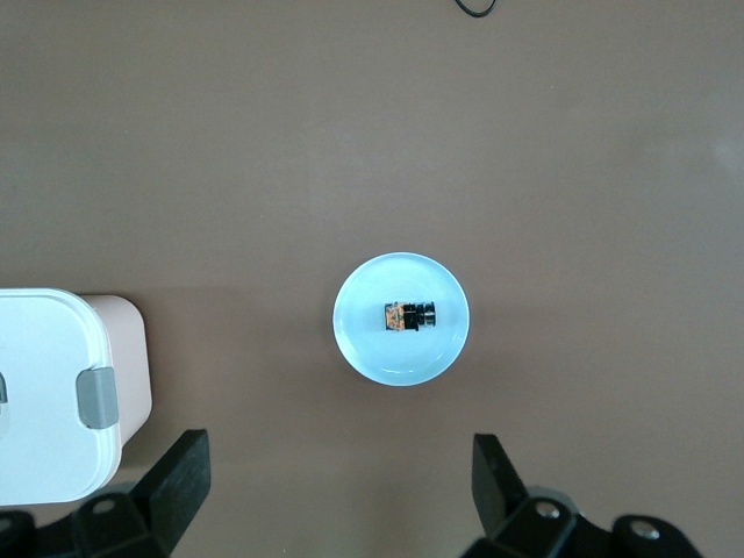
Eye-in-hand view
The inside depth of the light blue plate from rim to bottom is 0.6 inches.
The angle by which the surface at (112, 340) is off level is 74°.
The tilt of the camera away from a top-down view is 6°.
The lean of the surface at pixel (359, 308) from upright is 86°.
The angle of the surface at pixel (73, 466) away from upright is 88°.
